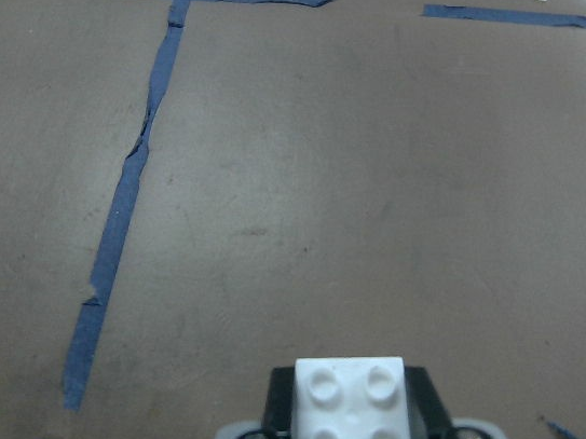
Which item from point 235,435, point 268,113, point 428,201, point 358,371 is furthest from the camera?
point 268,113

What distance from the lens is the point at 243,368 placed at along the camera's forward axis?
191 mm

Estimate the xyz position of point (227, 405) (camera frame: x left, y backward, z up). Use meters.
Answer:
(0.024, -0.185, -0.068)

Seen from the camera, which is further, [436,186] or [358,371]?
[436,186]

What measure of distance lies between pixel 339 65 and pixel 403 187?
0.259 ft

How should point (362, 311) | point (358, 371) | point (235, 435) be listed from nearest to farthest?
point (358, 371)
point (235, 435)
point (362, 311)

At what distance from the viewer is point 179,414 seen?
18.4cm

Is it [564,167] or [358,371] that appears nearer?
[358,371]

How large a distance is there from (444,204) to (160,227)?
0.126m

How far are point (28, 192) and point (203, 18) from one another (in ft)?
0.427

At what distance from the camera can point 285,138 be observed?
241 mm

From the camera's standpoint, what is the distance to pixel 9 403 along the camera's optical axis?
0.186 metres

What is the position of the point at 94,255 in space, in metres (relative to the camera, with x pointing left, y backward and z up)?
(0.083, -0.213, -0.015)

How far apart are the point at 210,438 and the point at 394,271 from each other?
0.314 feet

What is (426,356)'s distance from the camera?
0.632 feet

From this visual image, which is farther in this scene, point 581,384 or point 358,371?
point 581,384

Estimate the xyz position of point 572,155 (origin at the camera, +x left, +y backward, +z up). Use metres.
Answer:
(-0.134, -0.235, 0.031)

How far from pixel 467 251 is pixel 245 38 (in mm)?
161

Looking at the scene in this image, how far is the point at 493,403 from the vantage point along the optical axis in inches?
7.26

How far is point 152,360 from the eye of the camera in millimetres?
193

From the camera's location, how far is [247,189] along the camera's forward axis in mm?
228

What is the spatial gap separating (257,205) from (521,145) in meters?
0.130

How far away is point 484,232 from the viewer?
217 millimetres
